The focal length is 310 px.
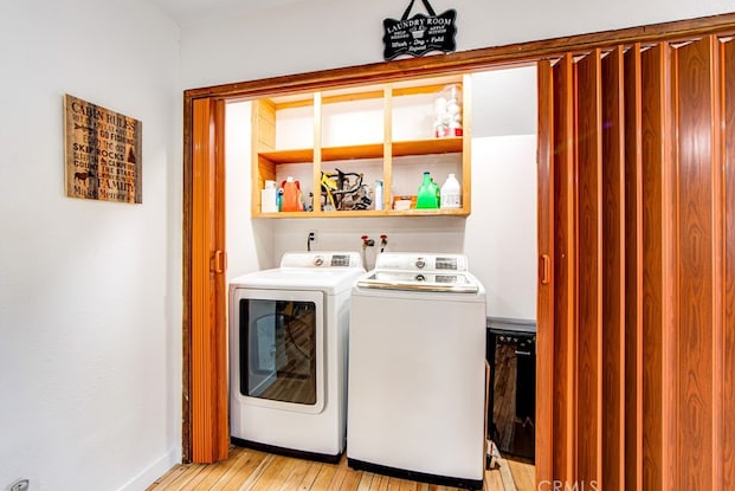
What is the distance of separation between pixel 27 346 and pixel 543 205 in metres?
2.07

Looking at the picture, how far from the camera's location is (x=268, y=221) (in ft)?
9.03

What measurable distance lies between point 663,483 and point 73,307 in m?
2.40

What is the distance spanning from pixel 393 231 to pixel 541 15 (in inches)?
63.1

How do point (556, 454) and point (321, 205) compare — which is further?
point (321, 205)

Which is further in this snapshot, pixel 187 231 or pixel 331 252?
pixel 331 252

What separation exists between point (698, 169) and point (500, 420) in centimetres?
165

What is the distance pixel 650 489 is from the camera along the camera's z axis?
45.5 inches

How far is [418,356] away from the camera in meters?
1.64

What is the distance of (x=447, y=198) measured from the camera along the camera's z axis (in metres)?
2.20

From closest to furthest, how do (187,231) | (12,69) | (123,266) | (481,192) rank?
1. (12,69)
2. (123,266)
3. (187,231)
4. (481,192)

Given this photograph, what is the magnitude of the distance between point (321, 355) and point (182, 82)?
1.77m

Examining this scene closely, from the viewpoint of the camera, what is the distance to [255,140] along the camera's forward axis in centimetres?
249

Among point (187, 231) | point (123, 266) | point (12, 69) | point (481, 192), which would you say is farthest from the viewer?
point (481, 192)

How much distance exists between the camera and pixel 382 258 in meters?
2.30

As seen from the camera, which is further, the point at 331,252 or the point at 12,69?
the point at 331,252

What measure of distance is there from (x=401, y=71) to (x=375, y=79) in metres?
0.14

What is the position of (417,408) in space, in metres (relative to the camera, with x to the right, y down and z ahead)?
(0.27, 0.88, 1.65)

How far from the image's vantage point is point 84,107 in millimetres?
1312

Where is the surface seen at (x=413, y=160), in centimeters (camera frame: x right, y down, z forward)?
(38, -70, 251)

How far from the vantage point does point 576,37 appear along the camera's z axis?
123 cm

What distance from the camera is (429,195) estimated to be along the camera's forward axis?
2.24 m

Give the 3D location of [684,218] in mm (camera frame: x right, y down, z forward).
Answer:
(1184, -102, 1132)
